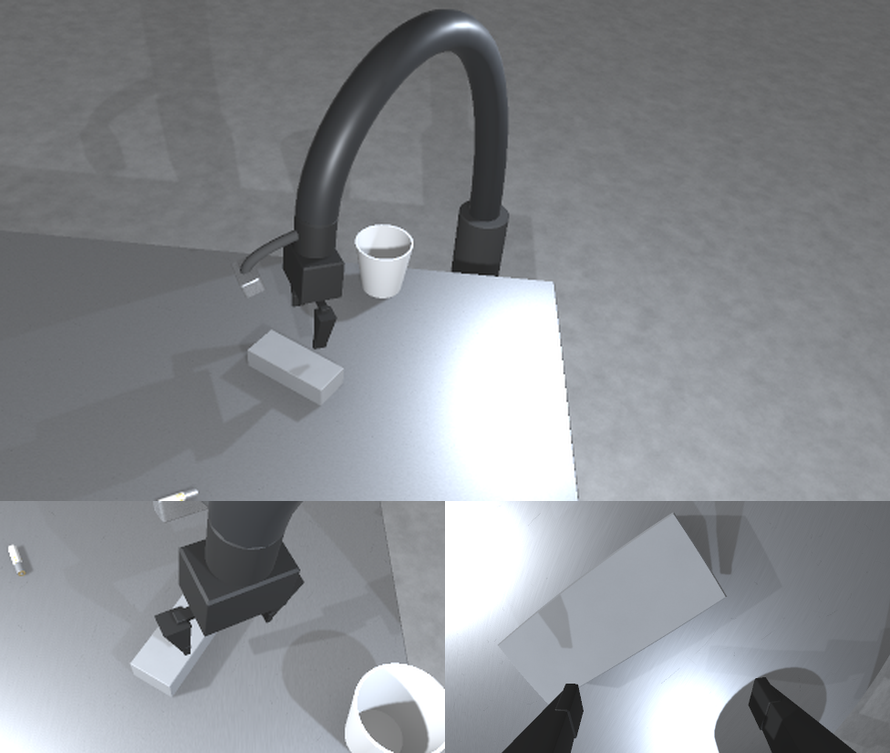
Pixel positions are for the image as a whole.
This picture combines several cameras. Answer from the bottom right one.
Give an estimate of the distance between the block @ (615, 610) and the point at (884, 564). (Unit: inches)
8.5 in
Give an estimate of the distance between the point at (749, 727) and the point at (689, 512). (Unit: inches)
6.9 in
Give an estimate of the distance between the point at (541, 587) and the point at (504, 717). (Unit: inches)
5.2 in
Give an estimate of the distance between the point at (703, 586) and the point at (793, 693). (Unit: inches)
5.3 in
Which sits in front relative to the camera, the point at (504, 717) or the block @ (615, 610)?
the block @ (615, 610)
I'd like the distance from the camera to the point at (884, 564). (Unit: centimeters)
16.0 cm
